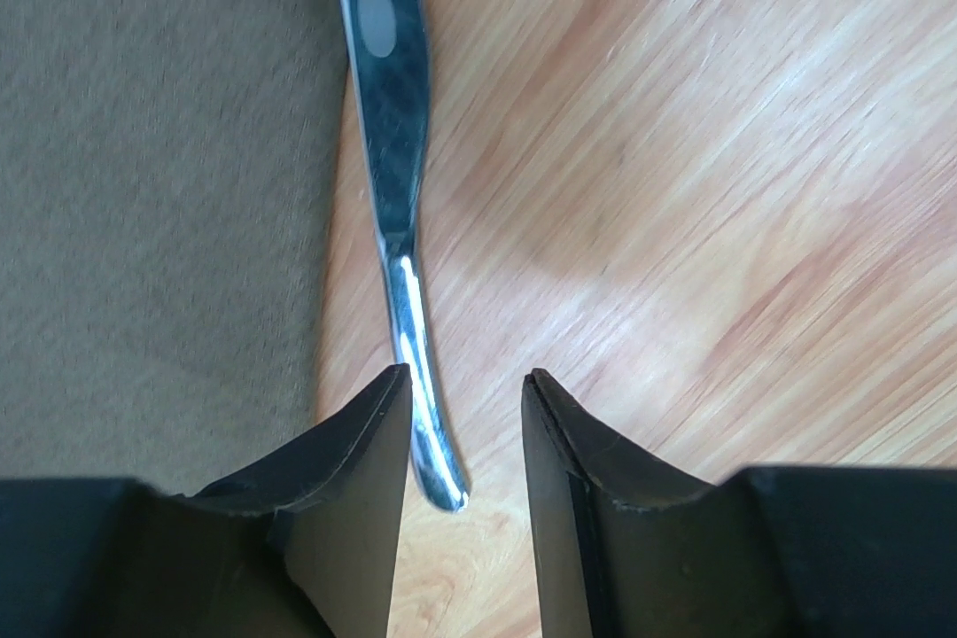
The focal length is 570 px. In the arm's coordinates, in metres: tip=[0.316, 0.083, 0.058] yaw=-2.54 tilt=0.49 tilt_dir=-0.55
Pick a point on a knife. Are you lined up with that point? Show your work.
Knife: pixel (392, 109)
Where the gripper would land: (494, 312)
Error right in the image ≈ -0.029 m
Error up in the image ≈ 0.064 m
Image right, in the arm's axes = (cos(yaw), sin(yaw)) = (cos(-2.54), sin(-2.54)) = (-0.824, -0.566)
Image up, in the arm's axes = (-sin(yaw), cos(yaw)) = (0.566, -0.824)
Move = error right × image right + error up × image up = -0.029 × (-0.824, -0.566) + 0.064 × (0.566, -0.824) = (0.060, -0.036) m
Target = tip + move = (0.316, 0.083) + (0.060, -0.036) = (0.376, 0.047) m
Length of the move = √(0.060² + (-0.036)²) = 0.070 m
Lined up (within 0.02 m)? 0.070 ≥ 0.02, so no
